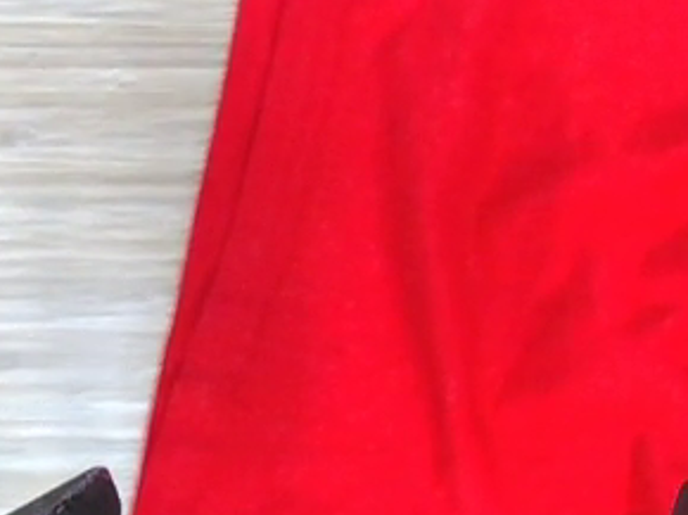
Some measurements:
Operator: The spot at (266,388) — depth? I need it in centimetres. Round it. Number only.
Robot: 30
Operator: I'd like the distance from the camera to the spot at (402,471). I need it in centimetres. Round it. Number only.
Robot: 29
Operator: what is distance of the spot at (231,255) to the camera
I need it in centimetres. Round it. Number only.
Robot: 29
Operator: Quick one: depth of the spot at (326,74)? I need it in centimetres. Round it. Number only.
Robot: 29
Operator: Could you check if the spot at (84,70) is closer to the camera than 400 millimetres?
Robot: Yep.
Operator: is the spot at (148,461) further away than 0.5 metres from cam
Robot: Nope.
